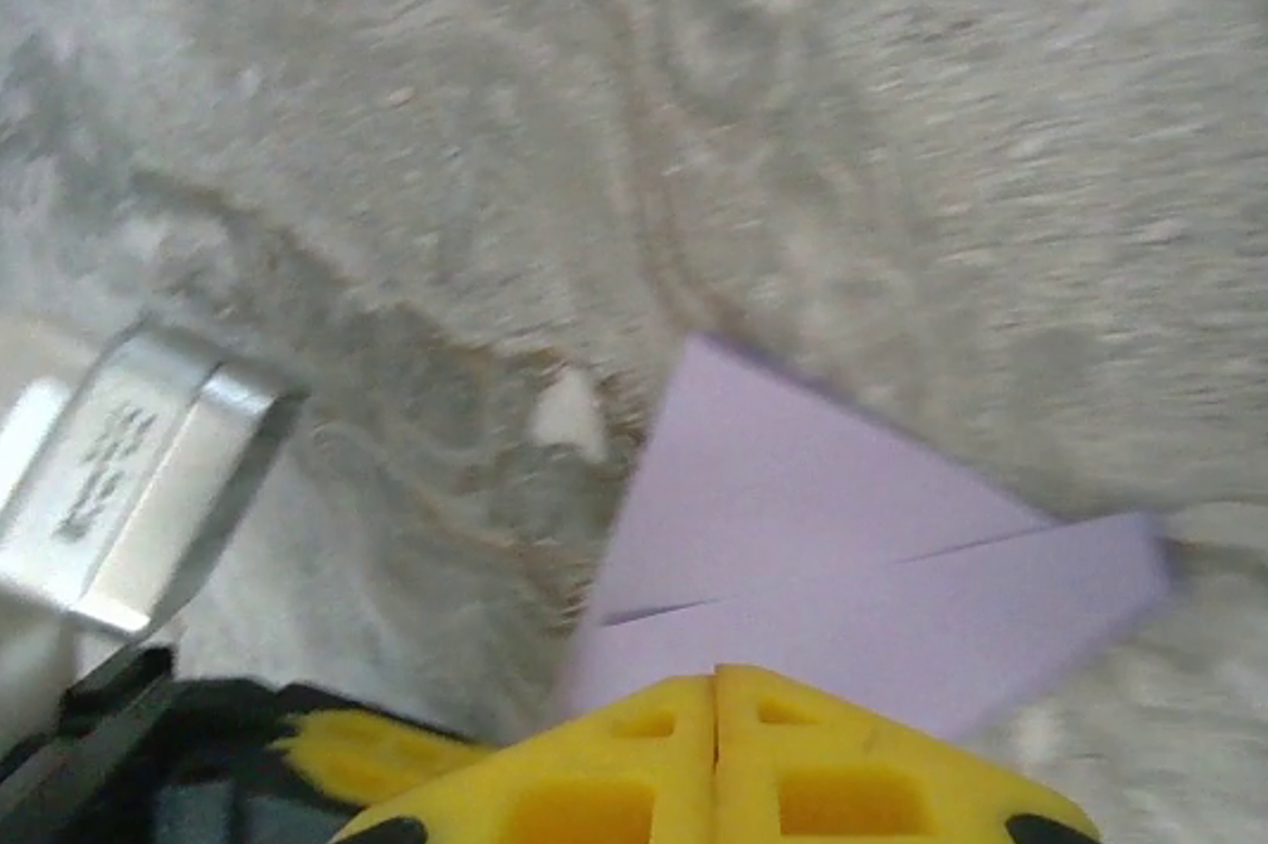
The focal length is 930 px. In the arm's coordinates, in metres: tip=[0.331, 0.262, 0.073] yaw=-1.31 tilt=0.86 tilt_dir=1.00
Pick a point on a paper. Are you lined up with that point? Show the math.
Paper: at (824, 533)
Where the gripper would land if lowered vertically: (954, 646)
Gap right in the picture ≈ -0.020 m
Gap up in the picture ≈ 0.017 m
Picture right, in the arm's axes = (cos(yaw), sin(yaw)) = (cos(-1.31), sin(-1.31)) = (0.258, -0.966)
Picture up, in the arm's axes = (-sin(yaw), cos(yaw)) = (0.966, 0.258)
Move = gap right · picture right + gap up · picture up = -0.020 · (0.258, -0.966) + 0.017 · (0.966, 0.258) = (0.011, 0.024) m
New position = tip + move = (0.331, 0.262) + (0.011, 0.024) = (0.342, 0.286) m
Length of the move = √(0.011² + 0.024²) = 0.026 m
Lined up (within 0.02 m)? 0.026 ≥ 0.02, so no
